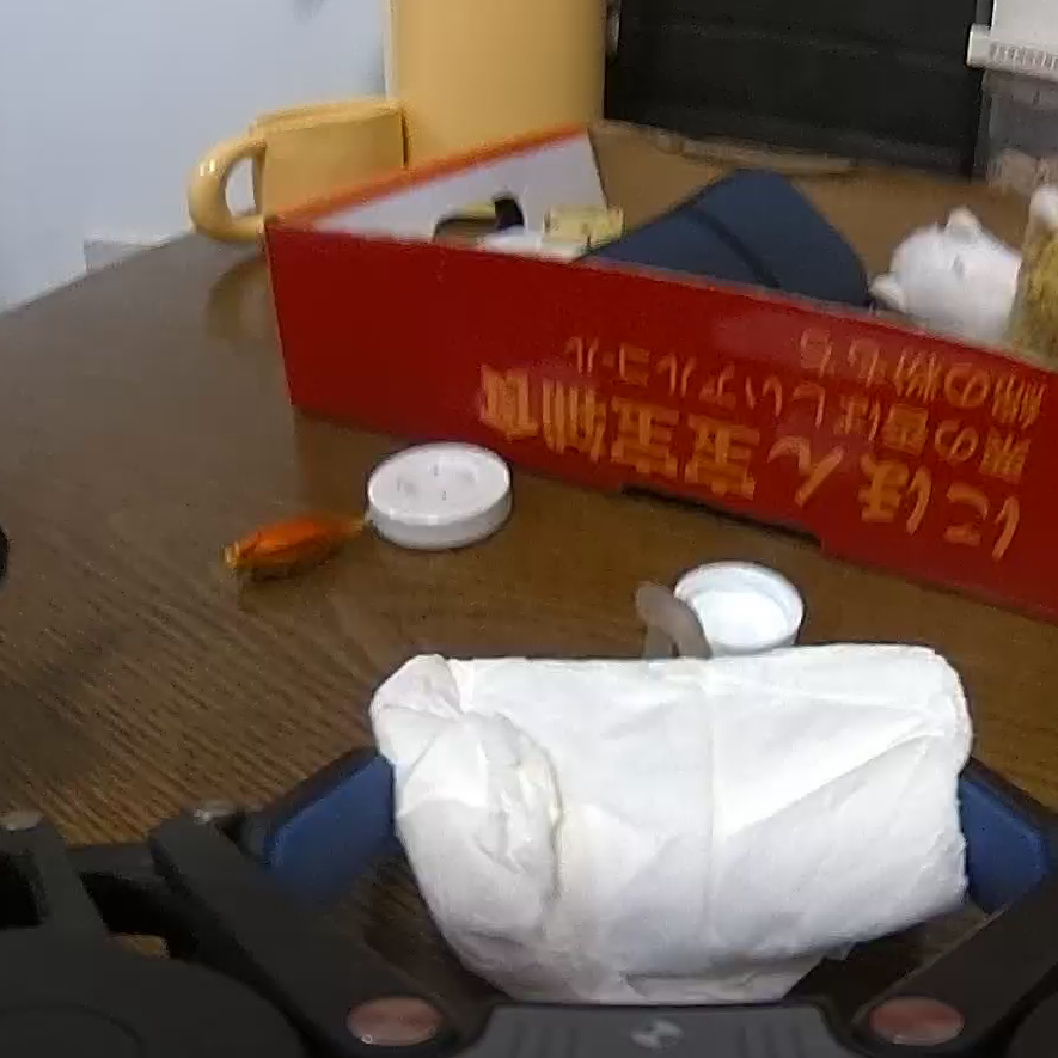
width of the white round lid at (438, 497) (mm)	41
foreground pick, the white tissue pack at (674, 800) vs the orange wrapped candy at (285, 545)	white tissue pack
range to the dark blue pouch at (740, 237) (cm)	27.2
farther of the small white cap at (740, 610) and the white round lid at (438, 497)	white round lid
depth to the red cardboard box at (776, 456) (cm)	22.4
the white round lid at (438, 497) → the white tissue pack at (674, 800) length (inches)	5.7
